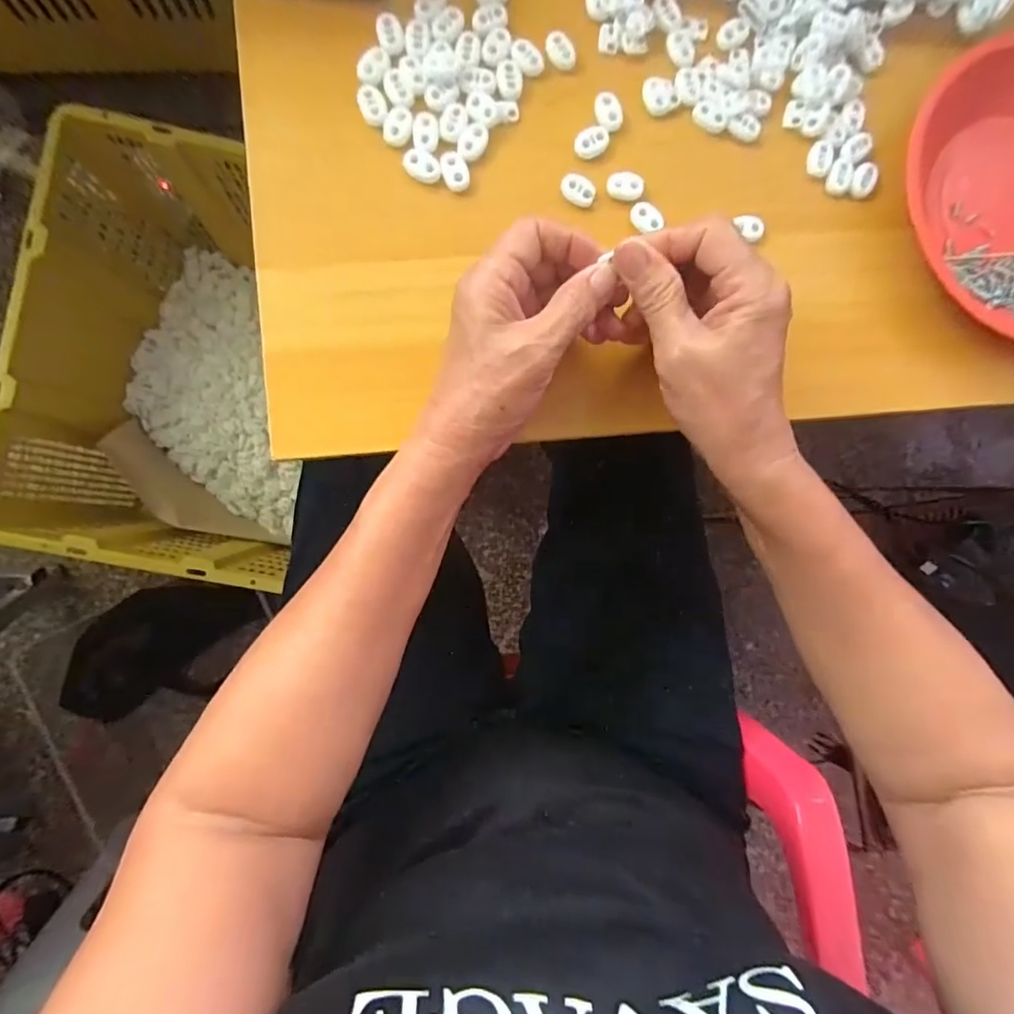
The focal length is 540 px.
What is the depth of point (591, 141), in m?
0.329
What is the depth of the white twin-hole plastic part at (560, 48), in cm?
32.9
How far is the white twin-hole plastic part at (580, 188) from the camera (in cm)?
32.6
